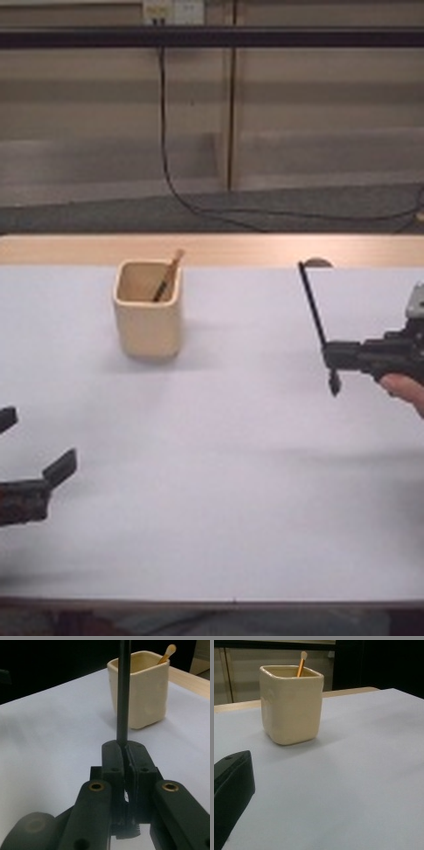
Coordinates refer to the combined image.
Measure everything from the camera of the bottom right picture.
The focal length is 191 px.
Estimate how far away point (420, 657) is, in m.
1.055
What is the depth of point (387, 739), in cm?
36.6
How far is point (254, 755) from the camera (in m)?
0.282
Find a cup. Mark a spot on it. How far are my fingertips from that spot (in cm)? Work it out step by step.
Where the fingertips would meet: pixel (340, 757), depth ≈ 11.4 cm
Cup: pixel (291, 703), depth ≈ 26.9 cm
Forward = object depth - fingertip depth = 26.9 - 11.4 = 15.5 cm
Right of the fingertips ≈ -5.6 cm
Down from the fingertips ≈ -6.6 cm
Distance = sqrt(forward^2 + right^2 + down^2) = sqrt(15.5^2 + (-5.6)^2 + (-6.6)^2) = 17.8 cm
